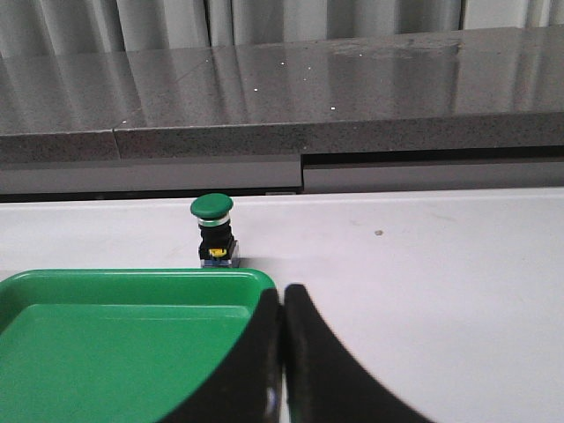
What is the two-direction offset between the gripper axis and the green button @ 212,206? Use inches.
left: 2.5, then down: 2.7
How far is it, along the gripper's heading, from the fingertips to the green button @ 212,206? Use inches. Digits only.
10.2
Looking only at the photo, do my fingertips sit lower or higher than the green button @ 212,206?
lower
